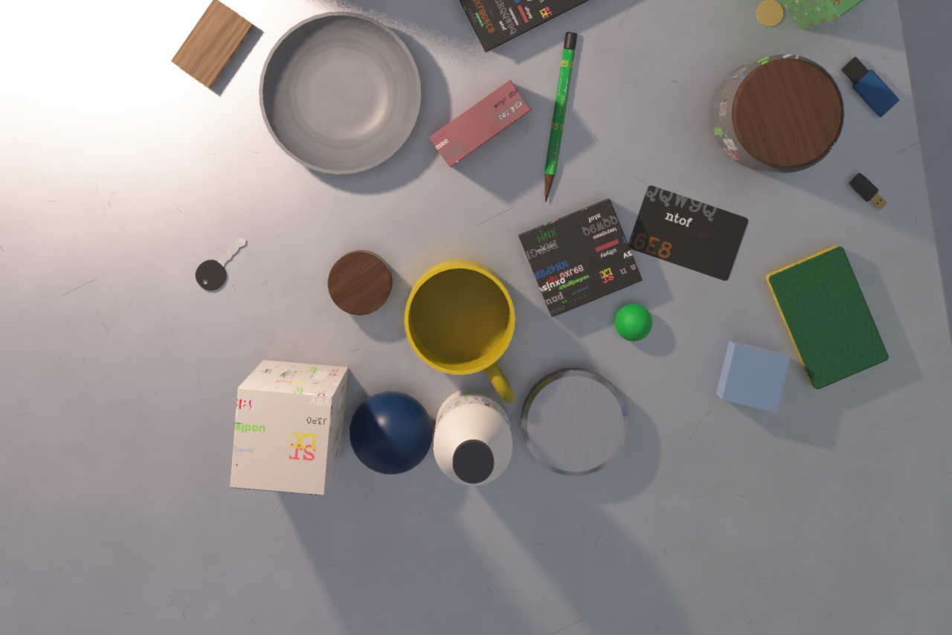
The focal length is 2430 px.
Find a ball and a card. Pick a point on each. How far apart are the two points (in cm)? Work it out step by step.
Ball: pixel (390, 432), depth ≈ 190.7 cm
Card: pixel (688, 233), depth ≈ 196.2 cm
Gap in the image plane ≈ 28.6 cm
Depth gap = 196.2 - 190.7 = 5.5 cm
Straight-line distance = √(gap in the image plane² + depth gap²) = √(28.6² + 5.5²) = 29.1 cm
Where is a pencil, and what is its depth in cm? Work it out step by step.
Pixel: (559, 110)
Edge pixels: (545, 201), (571, 32)
Size in the image = √((571 - 545)² + (201 - 32)²) = 171 px
Actual size ≈ 13.7 cm
Distance = focal length × actual size / size in the image = 2430 × 13.7 / 171 = 194.7 cm
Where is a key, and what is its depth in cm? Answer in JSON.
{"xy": [216, 268], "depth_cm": 196.0}
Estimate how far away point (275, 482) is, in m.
1.755
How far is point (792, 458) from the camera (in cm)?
197.6
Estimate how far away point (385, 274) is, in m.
1.925
